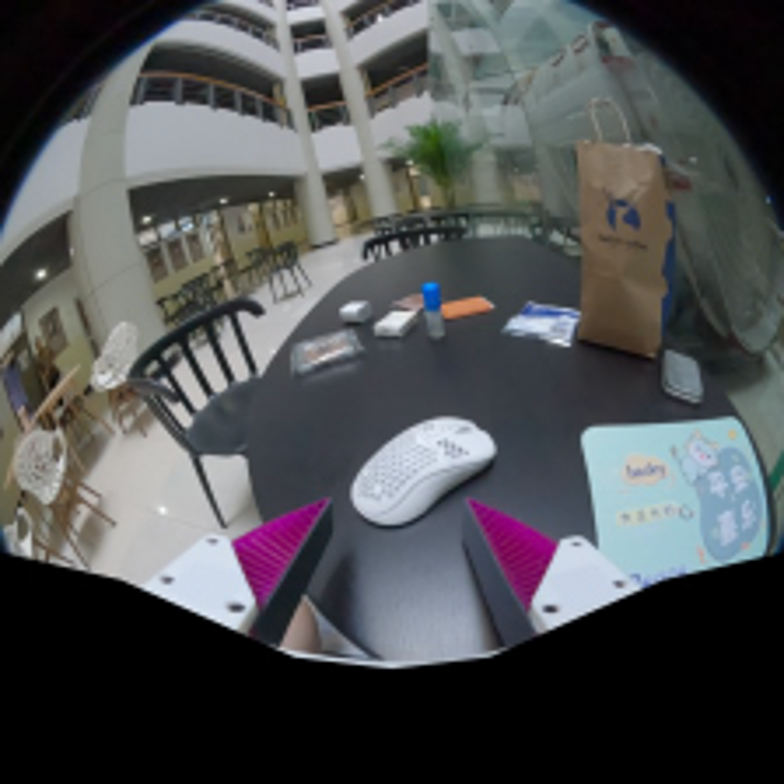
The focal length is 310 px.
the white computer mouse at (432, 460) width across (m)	0.05
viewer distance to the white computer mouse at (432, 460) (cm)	22
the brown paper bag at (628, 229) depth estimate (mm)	233
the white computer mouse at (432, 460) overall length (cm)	11
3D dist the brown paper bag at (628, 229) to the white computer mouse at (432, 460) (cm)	34
